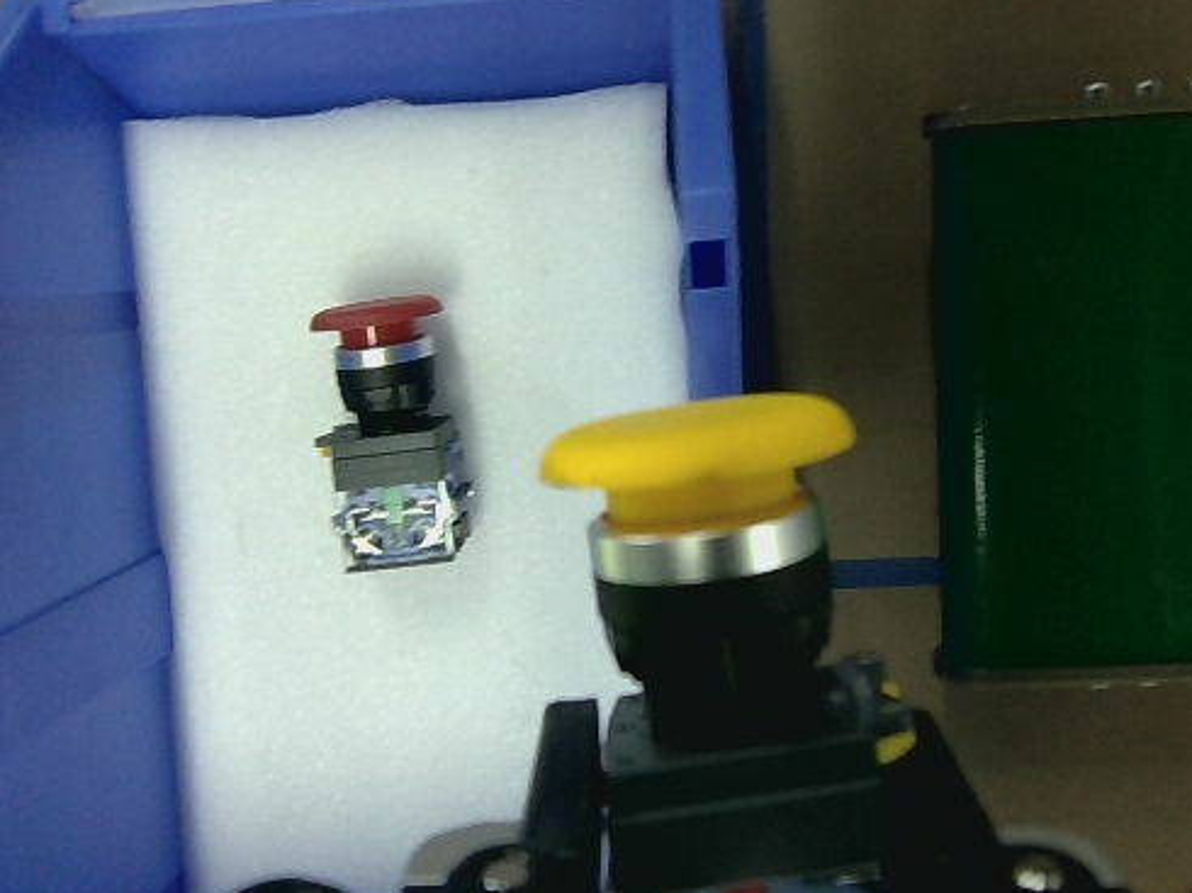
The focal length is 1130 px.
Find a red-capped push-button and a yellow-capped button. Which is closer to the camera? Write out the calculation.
Red-capped push-button: at (378, 322), depth: about 32.5 cm
Yellow-capped button: at (701, 463), depth: about 13.6 cm
Depths: 13.6 < 32.5
Closer: yellow-capped button
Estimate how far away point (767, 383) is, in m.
0.378
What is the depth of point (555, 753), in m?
0.141
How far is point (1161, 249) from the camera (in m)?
0.315
